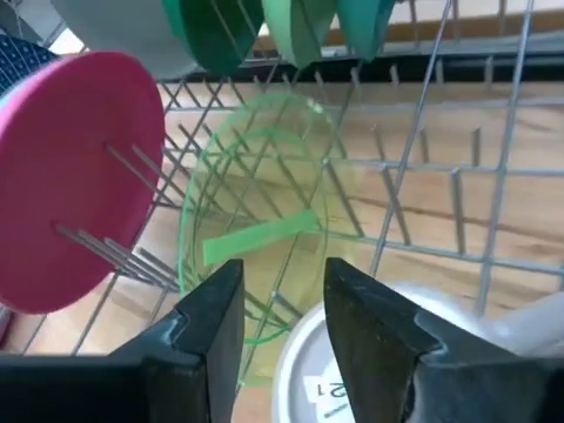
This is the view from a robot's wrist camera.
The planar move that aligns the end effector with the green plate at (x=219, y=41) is 4 centimetres left and 8 centimetres up.
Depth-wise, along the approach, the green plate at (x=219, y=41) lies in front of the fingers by 30 centimetres.
